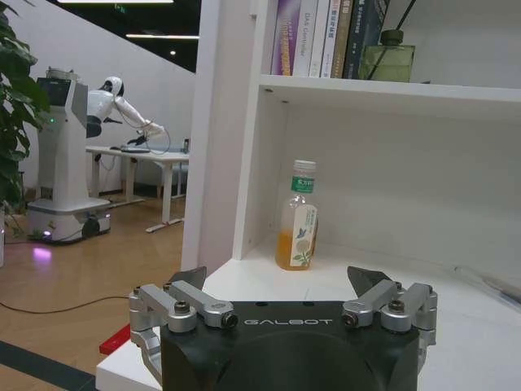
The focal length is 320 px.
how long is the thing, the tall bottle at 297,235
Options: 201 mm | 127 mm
201 mm
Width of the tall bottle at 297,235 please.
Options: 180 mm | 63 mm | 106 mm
63 mm
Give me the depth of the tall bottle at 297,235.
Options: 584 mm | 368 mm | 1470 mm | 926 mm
584 mm
